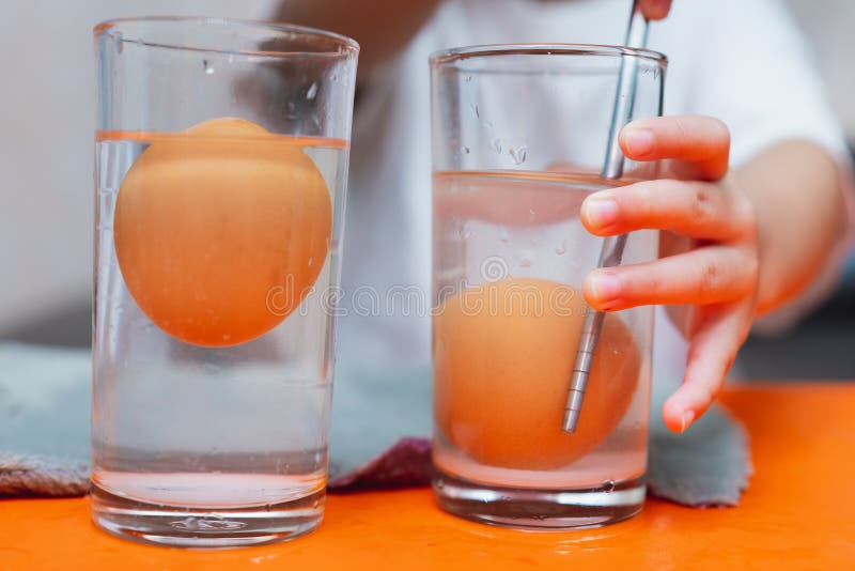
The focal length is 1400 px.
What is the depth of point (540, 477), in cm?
36.3
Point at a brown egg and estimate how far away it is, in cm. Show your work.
Location: (222, 230)
Edge pixels: (169, 333), (271, 136)
Span in the image = √((271 - 169)² + (333 - 136)²) = 222 px
Physical span ≈ 5.3 cm
Distance = focal length · physical span / span in the image = 1400 · 5.3 / 222 = 33.4 cm
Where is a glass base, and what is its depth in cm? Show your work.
Location: (205, 521)
Edge pixels: (92, 519), (319, 523)
Span in the image = √((319 - 92)² + (523 - 519)²) = 227 px
Physical span ≈ 5.6 cm
Distance = focal length · physical span / span in the image = 1400 · 5.6 / 227 = 34.5 cm
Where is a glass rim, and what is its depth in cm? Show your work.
Location: (233, 22)
Edge pixels: (96, 25), (357, 44)
Span in the image = √((357 - 96)² + (44 - 25)²) = 262 px
Physical span ≈ 6.4 cm
Distance = focal length · physical span / span in the image = 1400 · 6.4 / 262 = 34.2 cm
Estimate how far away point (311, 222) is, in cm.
34.5
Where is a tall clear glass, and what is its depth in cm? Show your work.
Location: (216, 278)
Edge pixels: (203, 543), (229, 21)
Span in the image = √((229 - 203)² + (543 - 21)²) = 523 px
Physical span ≈ 12.7 cm
Distance = focal length · physical span / span in the image = 1400 · 12.7 / 523 = 34.0 cm
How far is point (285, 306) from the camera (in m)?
0.345
